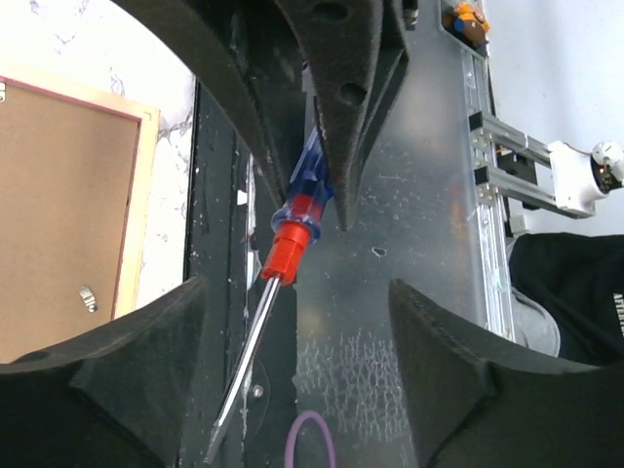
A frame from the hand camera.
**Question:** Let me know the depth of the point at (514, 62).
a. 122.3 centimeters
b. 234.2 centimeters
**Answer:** b.

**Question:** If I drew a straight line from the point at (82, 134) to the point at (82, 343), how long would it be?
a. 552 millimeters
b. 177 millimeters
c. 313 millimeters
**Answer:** c.

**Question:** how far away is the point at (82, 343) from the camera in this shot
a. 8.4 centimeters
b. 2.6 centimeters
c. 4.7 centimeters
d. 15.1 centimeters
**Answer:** a.

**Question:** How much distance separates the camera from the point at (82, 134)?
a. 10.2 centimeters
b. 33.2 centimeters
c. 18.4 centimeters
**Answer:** b.

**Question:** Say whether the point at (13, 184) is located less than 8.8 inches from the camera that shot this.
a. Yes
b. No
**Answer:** b.

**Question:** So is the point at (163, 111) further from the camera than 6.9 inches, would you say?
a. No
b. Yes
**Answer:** b.

